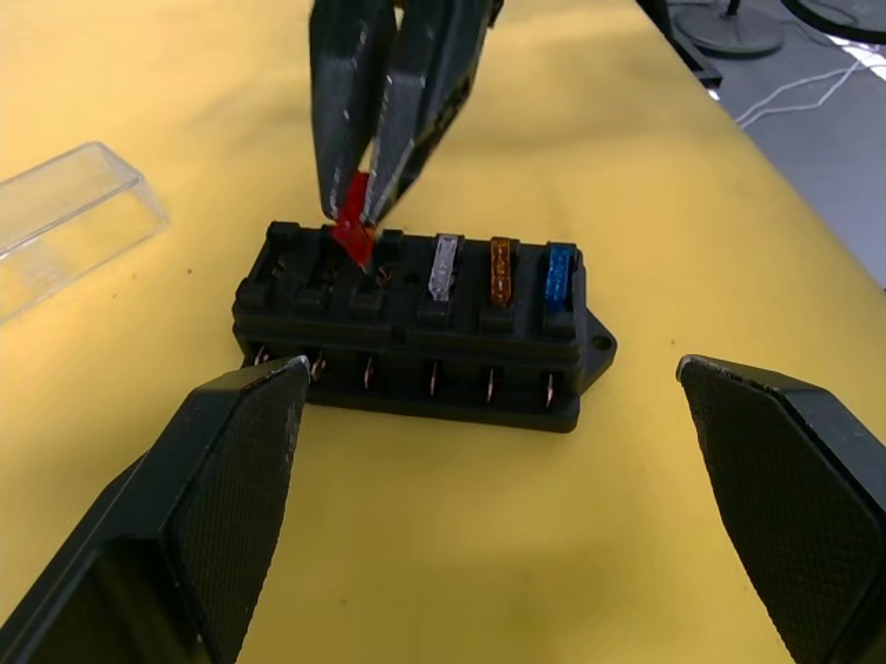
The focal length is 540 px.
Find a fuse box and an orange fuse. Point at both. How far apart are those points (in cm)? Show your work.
Fuse box: pixel (472, 331), depth: about 13.8 cm
Orange fuse: pixel (500, 245), depth: about 14.8 cm
Gap in the image plane: about 2.5 cm
Depth gap = 14.8 - 13.8 = 1.0 cm
Distance = sqrt(gap in the image plane^2 + depth gap^2) = sqrt(2.5^2 + 1.0^2) = 2.7 cm
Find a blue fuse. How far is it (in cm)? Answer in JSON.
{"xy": [558, 252], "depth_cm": 14.8}
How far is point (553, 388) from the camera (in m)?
0.143
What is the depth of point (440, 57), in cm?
11.2
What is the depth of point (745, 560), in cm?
8.0
